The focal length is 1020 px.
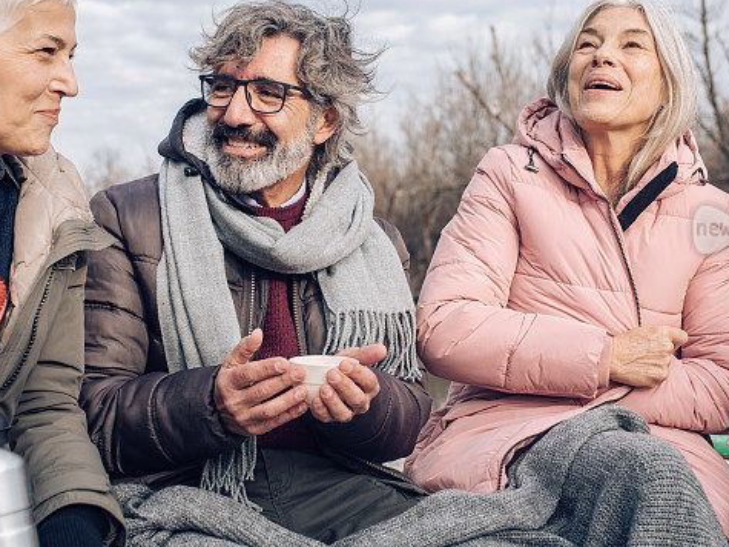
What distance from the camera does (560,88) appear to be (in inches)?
140

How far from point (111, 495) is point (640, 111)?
6.70ft

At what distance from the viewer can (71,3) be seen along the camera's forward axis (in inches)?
98.9

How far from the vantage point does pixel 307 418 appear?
2.89 metres

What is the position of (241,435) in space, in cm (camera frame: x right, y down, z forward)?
(-31, 41, 261)

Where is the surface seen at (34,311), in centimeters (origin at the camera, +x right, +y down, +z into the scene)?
(-80, 9, 251)

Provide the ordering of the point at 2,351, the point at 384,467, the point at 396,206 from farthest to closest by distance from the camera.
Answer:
the point at 396,206 → the point at 384,467 → the point at 2,351

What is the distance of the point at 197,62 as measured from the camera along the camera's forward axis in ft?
10.5

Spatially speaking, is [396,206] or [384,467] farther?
[396,206]

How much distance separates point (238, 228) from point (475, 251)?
0.80 metres

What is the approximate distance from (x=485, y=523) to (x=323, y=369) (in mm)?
542

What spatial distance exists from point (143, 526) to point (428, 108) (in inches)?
855

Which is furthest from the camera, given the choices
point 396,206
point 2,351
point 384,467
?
point 396,206

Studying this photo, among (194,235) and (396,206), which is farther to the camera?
(396,206)

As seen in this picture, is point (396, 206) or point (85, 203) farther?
point (396, 206)

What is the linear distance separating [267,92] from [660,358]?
4.65ft

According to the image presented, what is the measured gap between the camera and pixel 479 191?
334 centimetres

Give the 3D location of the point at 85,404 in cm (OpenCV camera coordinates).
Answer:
(-72, 34, 270)

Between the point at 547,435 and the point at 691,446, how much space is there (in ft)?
1.72

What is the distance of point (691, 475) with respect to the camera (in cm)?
234

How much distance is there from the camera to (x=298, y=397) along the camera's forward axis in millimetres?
2473

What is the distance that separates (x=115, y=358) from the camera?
2.79 m

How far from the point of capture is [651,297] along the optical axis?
3179 millimetres
